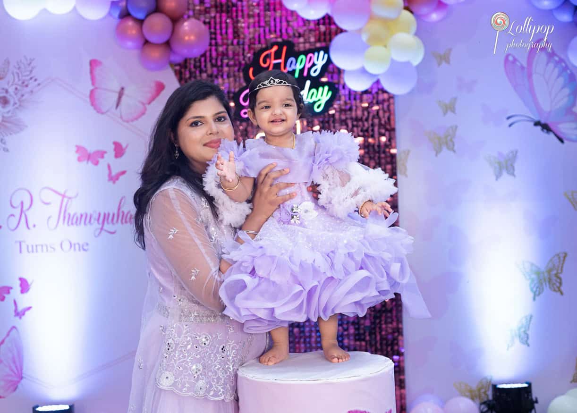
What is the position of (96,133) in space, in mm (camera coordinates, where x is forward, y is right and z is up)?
(4168, -1303, 497)

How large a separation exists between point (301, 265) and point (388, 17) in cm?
235

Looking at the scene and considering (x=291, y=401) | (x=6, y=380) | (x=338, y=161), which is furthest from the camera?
(x=6, y=380)

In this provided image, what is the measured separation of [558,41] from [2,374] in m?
4.32

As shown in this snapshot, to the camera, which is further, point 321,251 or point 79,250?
point 79,250

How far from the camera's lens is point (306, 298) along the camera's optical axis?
1.87 meters

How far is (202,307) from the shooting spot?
2.08 metres

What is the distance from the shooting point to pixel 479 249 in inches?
164

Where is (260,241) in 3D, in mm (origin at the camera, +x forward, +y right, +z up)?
(1934, -89, -112)

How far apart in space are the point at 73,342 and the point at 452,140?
2.89m

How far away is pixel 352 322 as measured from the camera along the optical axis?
4168mm

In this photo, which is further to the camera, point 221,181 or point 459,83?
point 459,83

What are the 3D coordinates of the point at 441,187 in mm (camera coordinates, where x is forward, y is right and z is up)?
(4195, 1047, 132)

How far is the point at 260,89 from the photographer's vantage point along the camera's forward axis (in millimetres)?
2336

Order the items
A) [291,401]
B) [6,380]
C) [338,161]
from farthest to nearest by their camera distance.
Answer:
[6,380] > [338,161] > [291,401]

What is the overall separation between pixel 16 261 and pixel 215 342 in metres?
2.55

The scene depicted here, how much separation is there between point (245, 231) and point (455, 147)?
8.16 ft

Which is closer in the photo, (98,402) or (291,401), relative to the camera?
(291,401)

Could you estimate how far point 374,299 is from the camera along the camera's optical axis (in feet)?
6.43

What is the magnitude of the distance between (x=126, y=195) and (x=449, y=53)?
95.1 inches

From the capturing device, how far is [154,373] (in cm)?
209

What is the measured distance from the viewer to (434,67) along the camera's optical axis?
421cm

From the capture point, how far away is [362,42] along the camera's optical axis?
382 cm
